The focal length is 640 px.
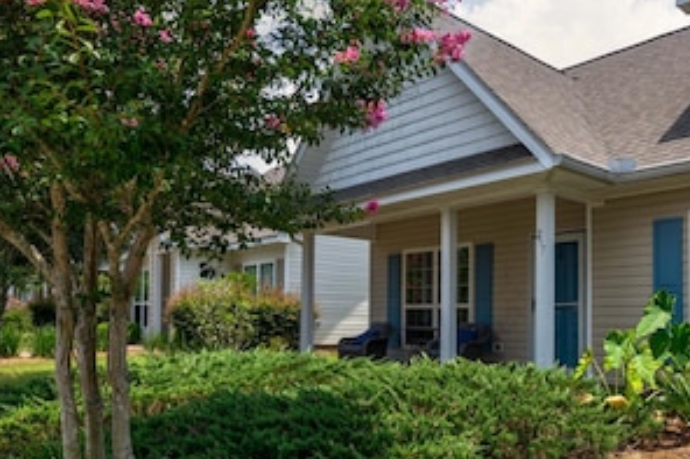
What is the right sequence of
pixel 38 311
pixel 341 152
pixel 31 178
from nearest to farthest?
pixel 31 178
pixel 341 152
pixel 38 311

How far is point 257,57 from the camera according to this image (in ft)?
11.9

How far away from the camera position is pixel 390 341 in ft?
40.9

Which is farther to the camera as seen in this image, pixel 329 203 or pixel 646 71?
pixel 646 71

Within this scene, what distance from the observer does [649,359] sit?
567cm

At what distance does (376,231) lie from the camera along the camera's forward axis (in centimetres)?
1309

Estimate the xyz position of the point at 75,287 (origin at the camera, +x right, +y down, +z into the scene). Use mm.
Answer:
(-1411, 349, 3911)

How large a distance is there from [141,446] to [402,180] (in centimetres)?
635

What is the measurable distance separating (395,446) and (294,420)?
0.78 metres

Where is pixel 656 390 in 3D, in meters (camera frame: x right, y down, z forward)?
(3.13, 1.62, 5.79)

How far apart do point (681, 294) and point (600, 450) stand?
3.76 metres

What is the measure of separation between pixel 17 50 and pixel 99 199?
736 millimetres

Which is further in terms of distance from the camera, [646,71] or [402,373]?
[646,71]

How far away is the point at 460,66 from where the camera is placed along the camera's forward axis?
9.22 m

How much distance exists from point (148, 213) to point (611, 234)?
22.3ft

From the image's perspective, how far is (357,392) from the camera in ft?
17.0

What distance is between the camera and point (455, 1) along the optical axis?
539 cm

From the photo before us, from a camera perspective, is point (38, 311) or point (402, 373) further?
point (38, 311)

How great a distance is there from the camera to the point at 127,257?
4.29 metres

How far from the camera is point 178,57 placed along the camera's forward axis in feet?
10.9

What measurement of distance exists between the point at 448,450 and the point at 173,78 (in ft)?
8.92

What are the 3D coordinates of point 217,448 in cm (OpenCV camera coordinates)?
(-78, 143, 428)

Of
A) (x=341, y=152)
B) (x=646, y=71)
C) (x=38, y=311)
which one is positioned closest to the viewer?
(x=646, y=71)
